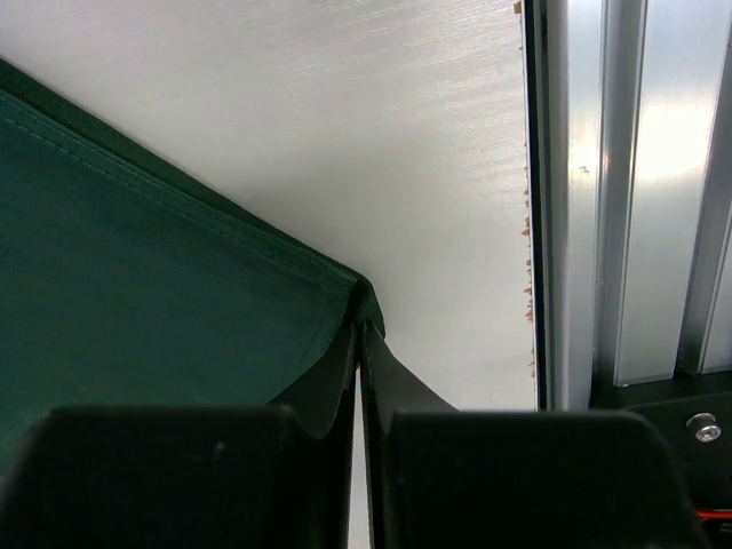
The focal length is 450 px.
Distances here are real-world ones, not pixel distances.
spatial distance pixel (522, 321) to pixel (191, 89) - 0.12 m
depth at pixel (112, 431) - 0.03 m
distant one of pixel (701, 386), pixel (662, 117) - pixel (701, 386)
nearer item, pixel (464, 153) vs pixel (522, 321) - pixel (464, 153)
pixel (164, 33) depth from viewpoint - 0.11 m
